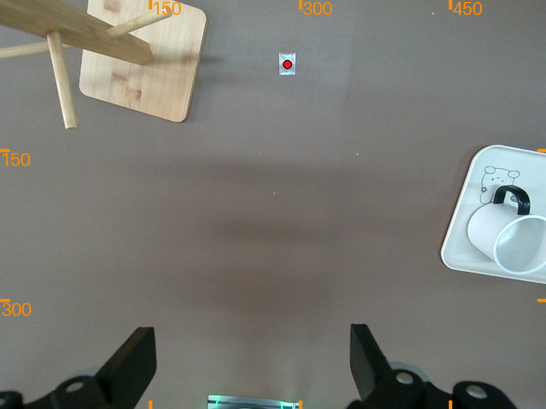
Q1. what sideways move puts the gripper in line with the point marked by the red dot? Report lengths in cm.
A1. 2.8 right

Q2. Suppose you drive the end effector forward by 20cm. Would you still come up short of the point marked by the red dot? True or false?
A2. True

